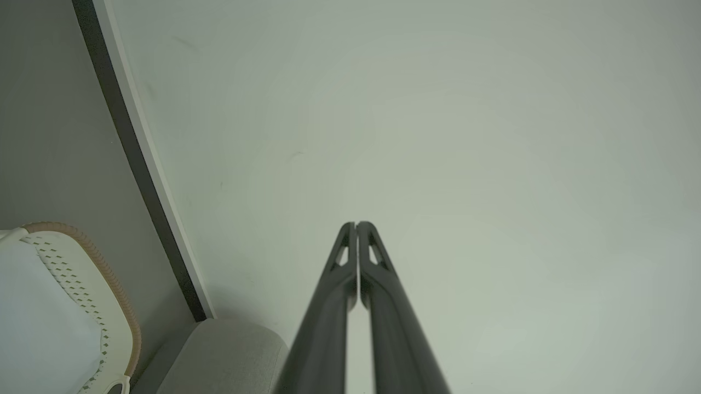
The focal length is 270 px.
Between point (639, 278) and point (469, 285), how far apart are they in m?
0.489

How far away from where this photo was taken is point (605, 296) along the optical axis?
74.7cm

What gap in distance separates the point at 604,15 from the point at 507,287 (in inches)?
25.15

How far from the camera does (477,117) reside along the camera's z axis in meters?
0.519

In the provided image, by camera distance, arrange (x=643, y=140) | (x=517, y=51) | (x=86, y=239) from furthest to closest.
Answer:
(x=643, y=140), (x=517, y=51), (x=86, y=239)

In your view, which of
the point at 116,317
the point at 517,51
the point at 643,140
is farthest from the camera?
the point at 643,140

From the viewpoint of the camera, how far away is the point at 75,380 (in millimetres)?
377

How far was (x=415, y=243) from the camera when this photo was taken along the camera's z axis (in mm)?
672

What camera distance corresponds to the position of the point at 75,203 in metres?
0.459

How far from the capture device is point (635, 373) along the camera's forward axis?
943 millimetres

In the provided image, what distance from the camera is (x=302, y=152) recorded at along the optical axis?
22.15 inches

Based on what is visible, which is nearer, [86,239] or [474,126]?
[86,239]

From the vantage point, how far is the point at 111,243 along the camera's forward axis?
538 mm

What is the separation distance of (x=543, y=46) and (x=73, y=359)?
3.061ft

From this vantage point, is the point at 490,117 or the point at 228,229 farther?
the point at 228,229

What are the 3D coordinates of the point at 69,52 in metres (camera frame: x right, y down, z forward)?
(-0.494, -0.275, 0.433)

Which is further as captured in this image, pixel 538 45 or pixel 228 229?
pixel 228 229

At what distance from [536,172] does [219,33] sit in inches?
27.14

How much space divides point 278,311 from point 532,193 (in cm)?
75.6

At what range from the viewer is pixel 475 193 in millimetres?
600

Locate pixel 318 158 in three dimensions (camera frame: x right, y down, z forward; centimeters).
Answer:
(-6.8, -10.7, 56.9)

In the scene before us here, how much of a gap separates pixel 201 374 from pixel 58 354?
0.887 feet

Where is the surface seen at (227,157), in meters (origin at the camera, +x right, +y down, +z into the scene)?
(-0.266, -0.110, 0.572)
